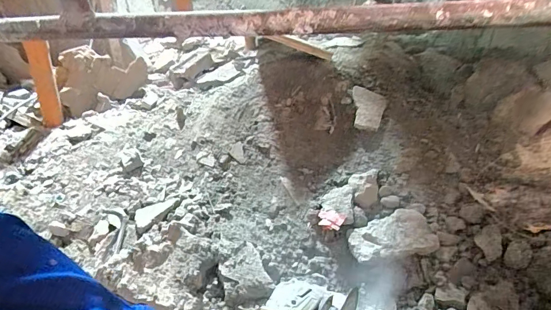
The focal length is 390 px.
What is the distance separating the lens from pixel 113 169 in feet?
3.164

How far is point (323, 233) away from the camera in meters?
0.733

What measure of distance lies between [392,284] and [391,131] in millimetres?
338

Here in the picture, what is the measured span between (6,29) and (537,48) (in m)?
1.171

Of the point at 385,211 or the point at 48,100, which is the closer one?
the point at 385,211

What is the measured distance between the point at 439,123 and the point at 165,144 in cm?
67.9

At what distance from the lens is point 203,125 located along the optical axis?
3.313 feet

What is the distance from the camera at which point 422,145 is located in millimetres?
800

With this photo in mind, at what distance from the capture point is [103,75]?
134.5cm

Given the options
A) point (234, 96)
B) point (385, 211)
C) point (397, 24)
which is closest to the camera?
point (397, 24)

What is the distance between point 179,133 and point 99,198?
26.4 cm

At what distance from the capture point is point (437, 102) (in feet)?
3.078

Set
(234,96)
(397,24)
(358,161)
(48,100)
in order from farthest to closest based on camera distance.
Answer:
1. (48,100)
2. (234,96)
3. (358,161)
4. (397,24)

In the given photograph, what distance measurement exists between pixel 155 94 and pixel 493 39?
1.174 m

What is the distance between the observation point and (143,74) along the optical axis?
4.517ft

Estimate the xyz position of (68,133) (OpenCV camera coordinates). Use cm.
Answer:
(-61.7, -6.3, 114.8)

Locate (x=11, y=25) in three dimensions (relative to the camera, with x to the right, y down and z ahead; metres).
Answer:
(-0.294, -0.145, 0.429)

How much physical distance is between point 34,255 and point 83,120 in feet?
3.449

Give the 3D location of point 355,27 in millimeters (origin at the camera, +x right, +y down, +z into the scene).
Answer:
(77, -122, 368)

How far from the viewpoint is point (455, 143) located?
82.5 centimetres

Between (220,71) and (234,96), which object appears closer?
(234,96)

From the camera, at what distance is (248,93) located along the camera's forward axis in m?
1.003

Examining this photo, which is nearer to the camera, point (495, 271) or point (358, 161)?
point (495, 271)
